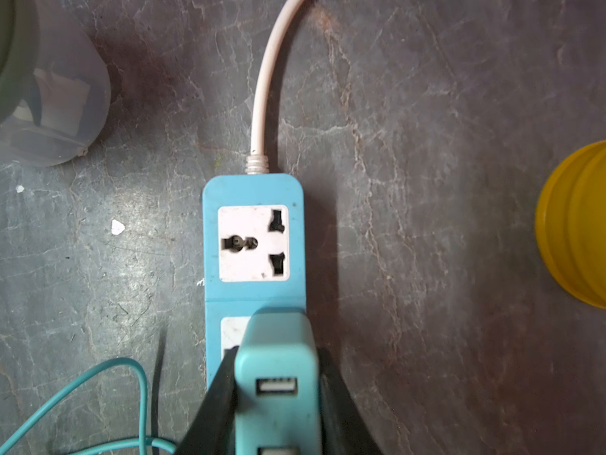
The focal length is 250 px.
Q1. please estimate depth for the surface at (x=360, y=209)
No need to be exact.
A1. 16cm

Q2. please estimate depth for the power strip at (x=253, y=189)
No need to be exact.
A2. 12cm

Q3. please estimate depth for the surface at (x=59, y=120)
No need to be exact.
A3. 11cm

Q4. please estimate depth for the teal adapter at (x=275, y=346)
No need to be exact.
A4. 8cm

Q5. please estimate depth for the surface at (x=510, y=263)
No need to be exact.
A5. 16cm

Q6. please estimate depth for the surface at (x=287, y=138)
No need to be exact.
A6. 15cm

